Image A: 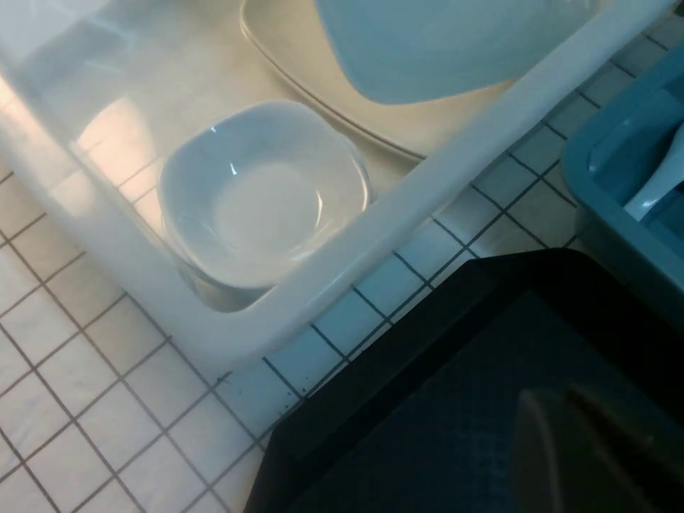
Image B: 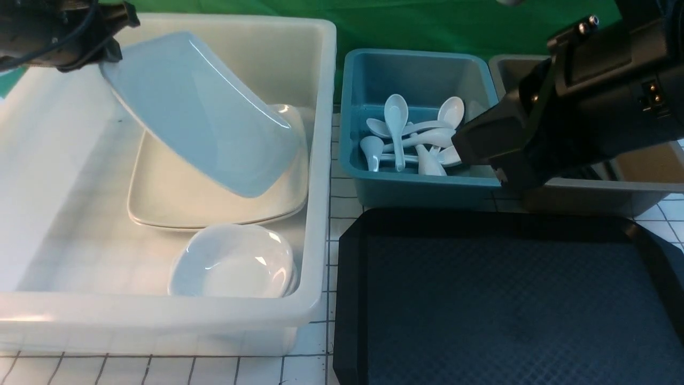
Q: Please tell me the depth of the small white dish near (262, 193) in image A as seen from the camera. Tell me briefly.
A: Around 43.5 cm.
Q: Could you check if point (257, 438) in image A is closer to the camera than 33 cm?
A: No.
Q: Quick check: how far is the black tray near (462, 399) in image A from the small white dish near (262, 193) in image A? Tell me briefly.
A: Just about 18.9 cm.
